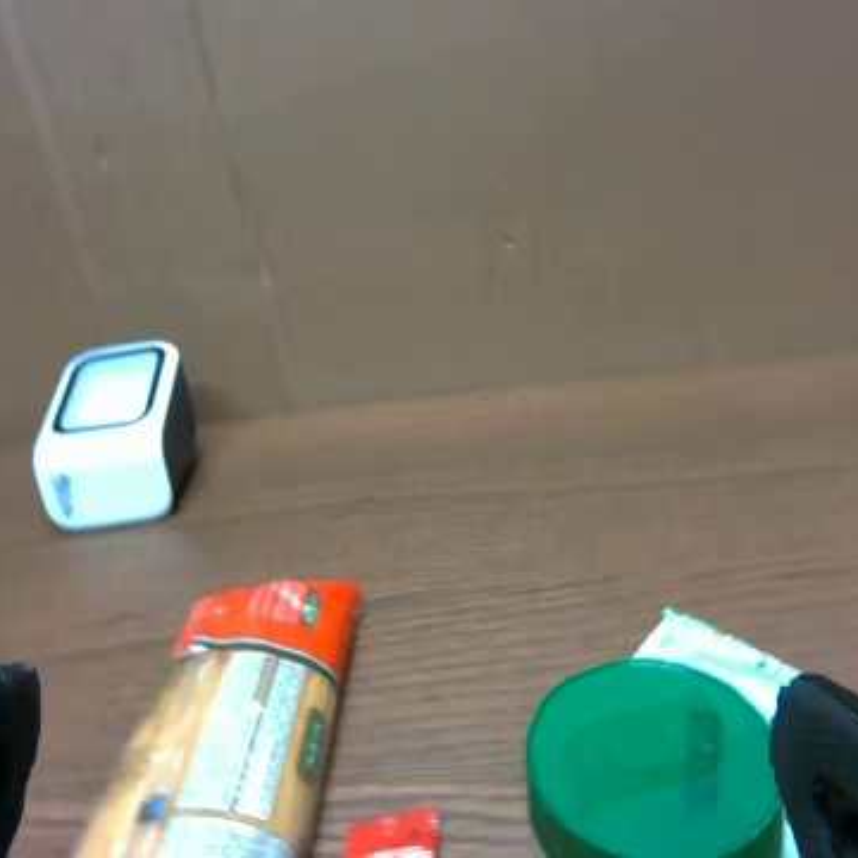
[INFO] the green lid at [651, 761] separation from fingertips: 0.126 m
